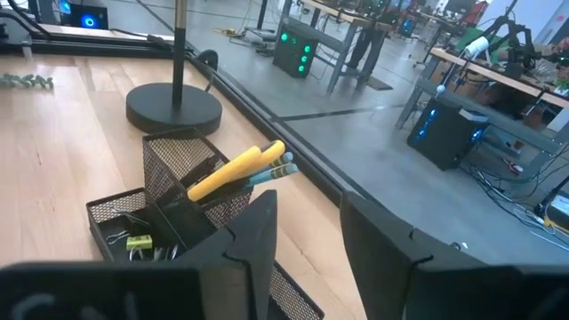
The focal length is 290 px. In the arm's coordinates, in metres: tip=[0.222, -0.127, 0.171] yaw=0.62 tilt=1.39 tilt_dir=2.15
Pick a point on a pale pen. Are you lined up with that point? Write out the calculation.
Pale pen: pixel (273, 173)
Where the gripper would land, going straight down: below the image
Error right in the image ≈ -0.008 m
Error up in the image ≈ 0.087 m
Image right, in the arm's axes = (cos(yaw), sin(yaw)) = (cos(0.62), sin(0.62)) = (0.814, 0.581)
Image up, in the arm's axes = (-sin(yaw), cos(yaw)) = (-0.581, 0.814)
Move = error right · image right + error up · image up = -0.008 · (0.814, 0.581) + 0.087 · (-0.581, 0.814) = (-0.057, 0.066) m
New position = tip + move = (0.222, -0.127) + (-0.057, 0.066) = (0.165, -0.061) m
Distance to move = √((-0.057)² + 0.066²) = 0.087 m
Lined up (within 0.02 m)? 0.087 ≥ 0.02, so no
